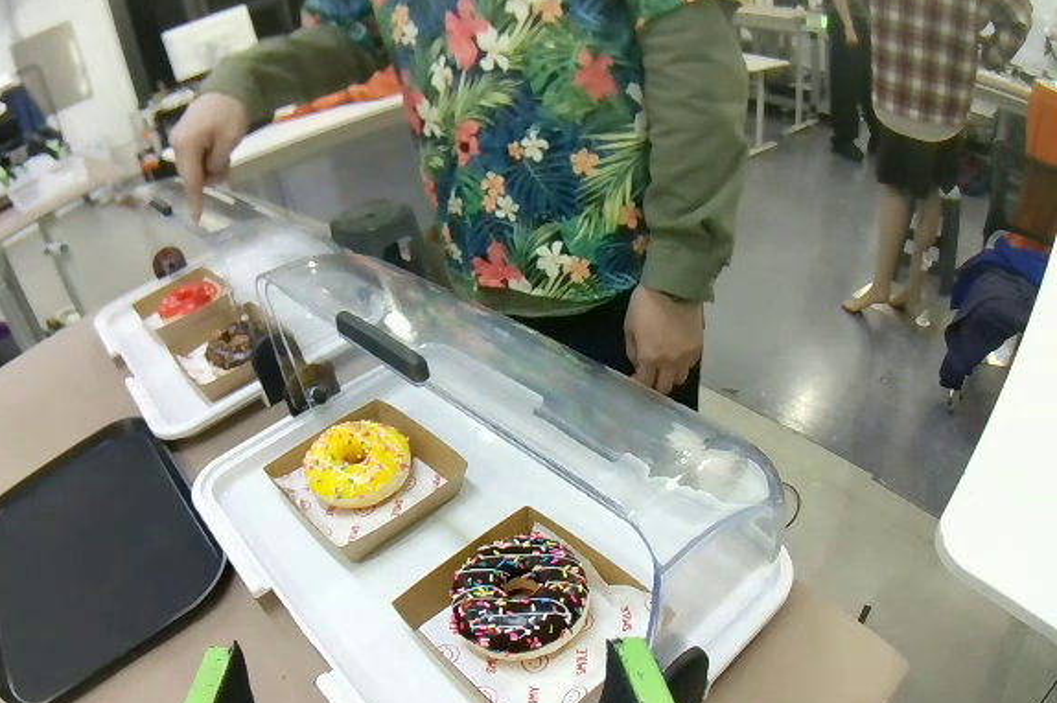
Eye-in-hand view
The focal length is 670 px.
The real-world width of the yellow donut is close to 0.093 m.
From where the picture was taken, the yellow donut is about 0.583 m away.
